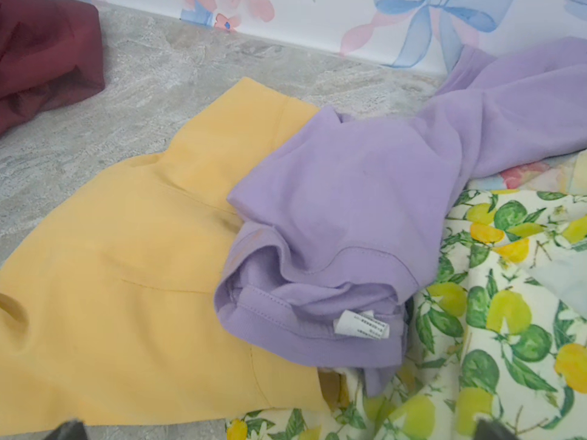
The distance from the camera to pixel [170, 40] exceeds that to pixel [499, 240] by 241 mm.
Comparing pixel [509, 159] and pixel [273, 355], the more distant object is pixel [509, 159].
Between pixel [499, 240] and the lemon-print cloth near [516, 352], the distance is 81 mm.
Of the lemon-print cloth near [516, 352] and pixel [142, 84], the one sitting further away is pixel [142, 84].
Measured from the camera, pixel [549, 343] is 219 mm away.
Along the camera's viewing axis, pixel [550, 4] is 411 mm out.
The segment joining pixel [273, 355] and pixel [549, 343] has a length of 146 mm.
Pixel [142, 84] and pixel [170, 40] sit about 86 mm from each other.
